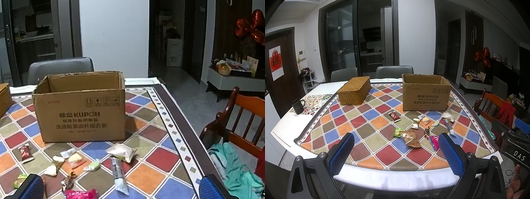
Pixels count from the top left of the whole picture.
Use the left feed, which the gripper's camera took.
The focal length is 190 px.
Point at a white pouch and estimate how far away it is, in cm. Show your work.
Position in the image: (122, 152)
Opposite edges: (110, 146), (134, 157)
Apparent size = √((134 − 110)² + (157 − 146)²) = 26 px
Actual size ≈ 6.3 cm
Distance = focal length × actual size ÷ apparent size = 190 × 6.3 ÷ 26 = 46.0 cm
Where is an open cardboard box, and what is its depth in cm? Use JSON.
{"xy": [82, 109], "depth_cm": 45.0}
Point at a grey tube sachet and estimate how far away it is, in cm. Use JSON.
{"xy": [119, 176], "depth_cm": 38.1}
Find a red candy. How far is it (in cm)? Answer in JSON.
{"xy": [26, 153], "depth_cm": 43.7}
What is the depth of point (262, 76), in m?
2.16
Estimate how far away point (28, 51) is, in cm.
324.4
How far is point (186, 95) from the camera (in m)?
2.50
